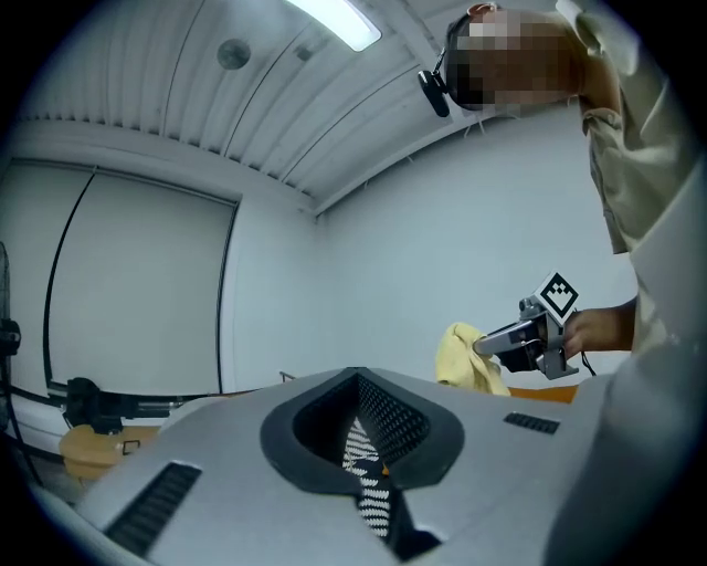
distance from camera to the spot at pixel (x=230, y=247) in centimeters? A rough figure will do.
140 cm from the camera.
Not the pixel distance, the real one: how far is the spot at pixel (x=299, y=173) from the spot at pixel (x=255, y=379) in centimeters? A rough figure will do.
Straight line: 226 cm.
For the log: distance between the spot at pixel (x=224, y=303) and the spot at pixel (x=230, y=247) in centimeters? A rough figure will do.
Best guess: 56 cm.
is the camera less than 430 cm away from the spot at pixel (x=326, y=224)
yep
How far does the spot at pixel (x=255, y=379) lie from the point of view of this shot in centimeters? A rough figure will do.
128 cm, roughly.
